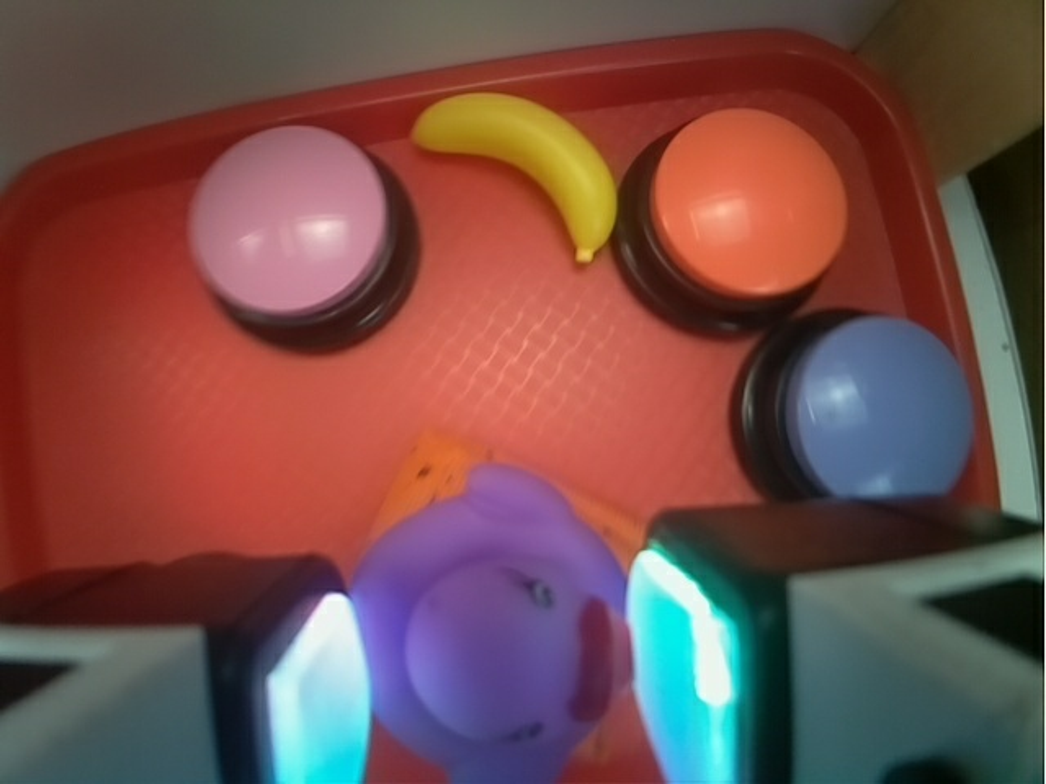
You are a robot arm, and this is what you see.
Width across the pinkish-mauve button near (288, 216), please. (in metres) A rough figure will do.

0.07 metres

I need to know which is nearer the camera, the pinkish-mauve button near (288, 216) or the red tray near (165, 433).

the pinkish-mauve button

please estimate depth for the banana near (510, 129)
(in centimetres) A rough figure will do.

20 centimetres

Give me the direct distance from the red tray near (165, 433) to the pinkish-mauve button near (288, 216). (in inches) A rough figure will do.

4 inches

